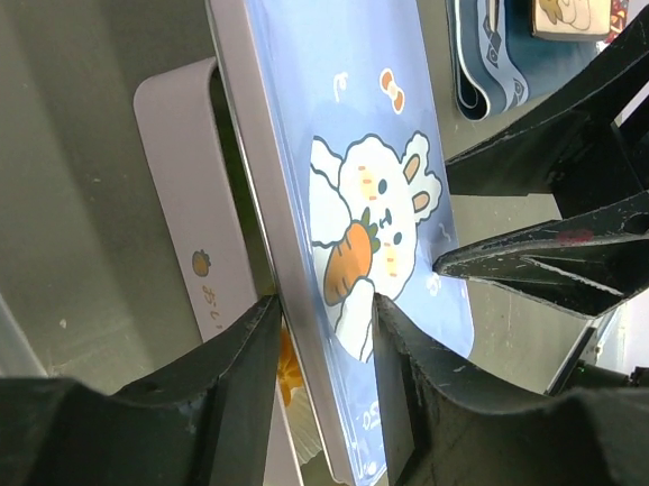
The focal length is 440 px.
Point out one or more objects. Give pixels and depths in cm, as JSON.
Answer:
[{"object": "bunny lid", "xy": [349, 115], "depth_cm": 15.0}, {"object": "box", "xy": [175, 171], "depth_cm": 15.3}]

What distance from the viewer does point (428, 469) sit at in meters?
0.069

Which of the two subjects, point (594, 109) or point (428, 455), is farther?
point (594, 109)

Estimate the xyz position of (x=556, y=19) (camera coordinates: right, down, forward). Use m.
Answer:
(0.199, -0.192, 0.377)

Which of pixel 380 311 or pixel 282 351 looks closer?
pixel 380 311

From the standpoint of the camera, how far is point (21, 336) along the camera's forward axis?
143 millimetres

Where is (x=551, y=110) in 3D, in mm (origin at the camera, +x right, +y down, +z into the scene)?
(106, -62, 204)

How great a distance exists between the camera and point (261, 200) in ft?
0.419

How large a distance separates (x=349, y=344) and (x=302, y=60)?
0.093 m

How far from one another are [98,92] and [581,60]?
48.0cm

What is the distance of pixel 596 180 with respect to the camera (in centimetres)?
21.8

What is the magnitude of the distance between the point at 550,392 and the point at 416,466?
23.03 inches

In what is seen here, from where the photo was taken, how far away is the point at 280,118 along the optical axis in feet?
0.396

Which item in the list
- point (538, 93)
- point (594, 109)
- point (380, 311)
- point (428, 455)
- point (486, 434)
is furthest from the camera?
point (538, 93)

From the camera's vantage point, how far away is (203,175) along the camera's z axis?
142 mm

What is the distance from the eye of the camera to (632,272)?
186 mm

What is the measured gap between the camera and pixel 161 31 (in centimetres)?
16.4

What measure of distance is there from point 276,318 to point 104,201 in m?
0.077
